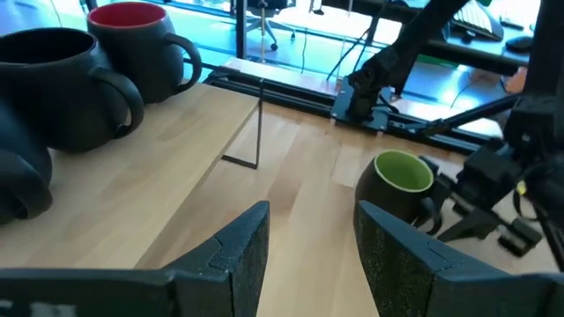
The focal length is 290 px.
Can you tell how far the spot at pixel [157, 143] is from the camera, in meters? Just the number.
0.335
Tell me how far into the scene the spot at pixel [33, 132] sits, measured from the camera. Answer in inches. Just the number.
9.6
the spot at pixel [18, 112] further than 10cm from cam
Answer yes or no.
yes
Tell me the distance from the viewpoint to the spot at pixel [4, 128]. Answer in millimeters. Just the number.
207
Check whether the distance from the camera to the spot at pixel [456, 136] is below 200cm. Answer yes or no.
yes
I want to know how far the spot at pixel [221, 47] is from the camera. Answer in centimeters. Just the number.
262.8
